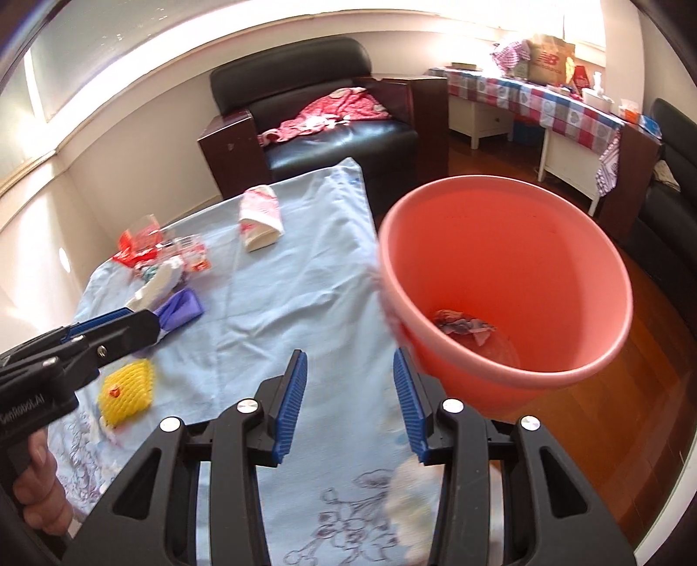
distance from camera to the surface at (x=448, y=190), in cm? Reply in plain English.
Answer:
I'd estimate 24.9 cm.
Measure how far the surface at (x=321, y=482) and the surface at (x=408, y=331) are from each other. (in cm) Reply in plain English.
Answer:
It comes to 11.4 cm.
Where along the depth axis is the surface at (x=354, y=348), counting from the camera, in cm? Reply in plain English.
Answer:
That's 18.9 cm.
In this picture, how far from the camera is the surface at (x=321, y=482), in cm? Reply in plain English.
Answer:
Close to 13.0 cm.
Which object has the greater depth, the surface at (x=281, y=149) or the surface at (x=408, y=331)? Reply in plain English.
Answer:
It's the surface at (x=281, y=149).
